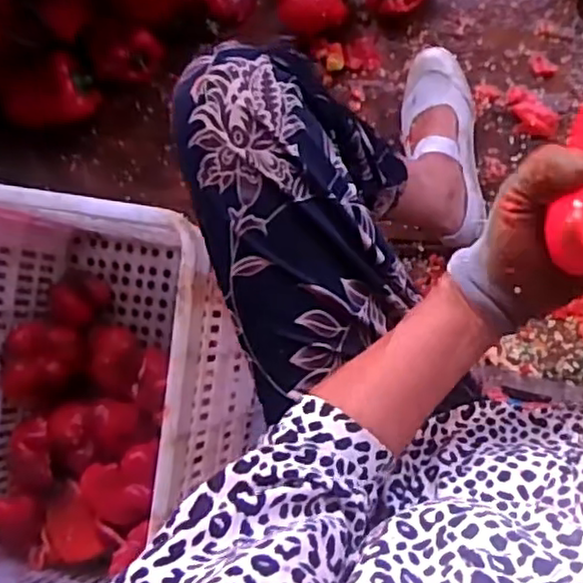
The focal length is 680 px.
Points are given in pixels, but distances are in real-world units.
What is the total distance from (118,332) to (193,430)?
0.843ft

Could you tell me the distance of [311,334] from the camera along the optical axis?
0.483 meters

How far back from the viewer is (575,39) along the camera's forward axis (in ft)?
2.737

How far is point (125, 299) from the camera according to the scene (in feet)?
3.186

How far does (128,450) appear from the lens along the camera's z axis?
0.889 meters

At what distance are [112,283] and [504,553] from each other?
768mm

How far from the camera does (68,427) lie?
883mm

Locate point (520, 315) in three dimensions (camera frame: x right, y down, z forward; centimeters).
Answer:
(14.9, 1.6, 42.5)

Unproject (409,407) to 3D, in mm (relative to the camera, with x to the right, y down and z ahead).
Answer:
(75, 74, 420)

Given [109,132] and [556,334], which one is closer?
[556,334]

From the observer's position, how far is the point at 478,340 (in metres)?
0.424

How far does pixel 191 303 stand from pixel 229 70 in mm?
249

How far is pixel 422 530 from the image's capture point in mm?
324

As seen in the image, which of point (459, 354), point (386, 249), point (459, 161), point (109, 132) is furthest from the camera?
point (109, 132)

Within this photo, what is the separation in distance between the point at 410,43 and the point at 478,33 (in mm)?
86

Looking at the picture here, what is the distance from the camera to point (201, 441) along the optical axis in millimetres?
745

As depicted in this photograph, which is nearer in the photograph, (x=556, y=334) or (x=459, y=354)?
(x=459, y=354)

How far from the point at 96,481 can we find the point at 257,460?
1.776ft

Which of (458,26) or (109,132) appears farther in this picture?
(109,132)

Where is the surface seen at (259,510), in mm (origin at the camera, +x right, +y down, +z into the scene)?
(-16, 116, 357)

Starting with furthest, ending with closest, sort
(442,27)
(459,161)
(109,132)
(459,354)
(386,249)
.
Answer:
(109,132) → (442,27) → (459,161) → (386,249) → (459,354)

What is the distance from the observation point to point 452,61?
82.6cm

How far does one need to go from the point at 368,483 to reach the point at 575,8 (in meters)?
0.698
